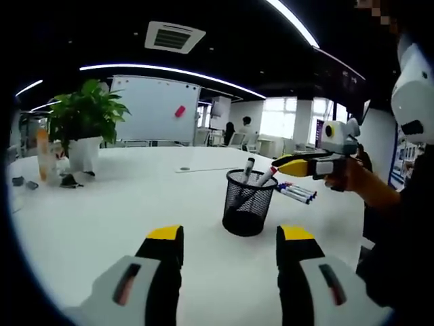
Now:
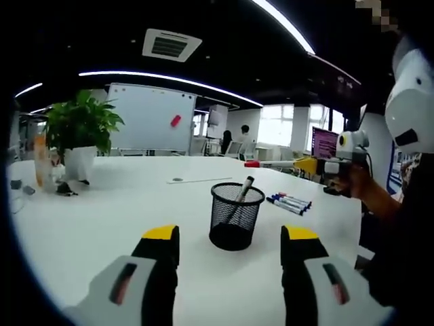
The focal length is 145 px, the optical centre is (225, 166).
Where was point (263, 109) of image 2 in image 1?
[266, 101]
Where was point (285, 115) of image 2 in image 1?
[287, 107]
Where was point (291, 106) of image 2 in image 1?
[294, 98]
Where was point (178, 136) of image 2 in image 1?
[182, 127]
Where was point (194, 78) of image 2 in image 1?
[198, 70]
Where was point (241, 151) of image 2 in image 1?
[244, 143]
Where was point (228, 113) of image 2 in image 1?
[231, 105]
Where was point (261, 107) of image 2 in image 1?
[264, 99]
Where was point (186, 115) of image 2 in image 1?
[190, 106]
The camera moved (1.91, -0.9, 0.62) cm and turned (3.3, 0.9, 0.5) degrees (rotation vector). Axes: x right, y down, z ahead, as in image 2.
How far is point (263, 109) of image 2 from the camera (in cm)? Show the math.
Match in image 1: (266, 101)
Lens distortion: too large to triangulate
Depth ≈ 524.6 cm
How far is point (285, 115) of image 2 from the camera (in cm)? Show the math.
Match in image 1: (287, 107)
Lens distortion: too large to triangulate
Depth ≈ 454.9 cm
